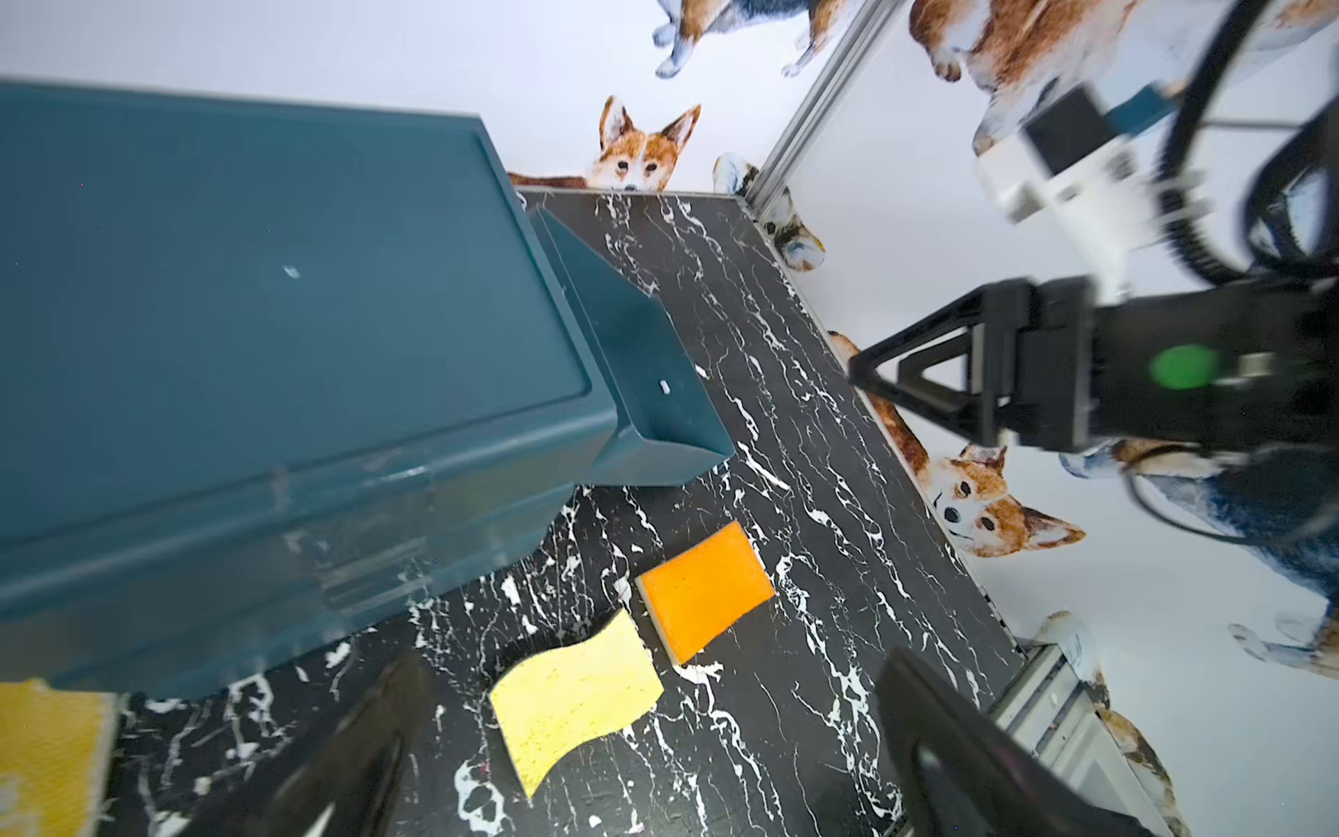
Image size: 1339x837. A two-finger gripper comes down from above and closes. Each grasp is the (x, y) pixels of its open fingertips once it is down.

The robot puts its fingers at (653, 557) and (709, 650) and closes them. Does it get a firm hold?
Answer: Yes

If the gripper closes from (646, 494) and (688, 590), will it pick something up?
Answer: No

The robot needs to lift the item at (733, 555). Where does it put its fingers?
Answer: [[680, 541], [727, 641]]

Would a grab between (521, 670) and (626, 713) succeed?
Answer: No

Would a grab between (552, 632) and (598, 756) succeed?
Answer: Yes

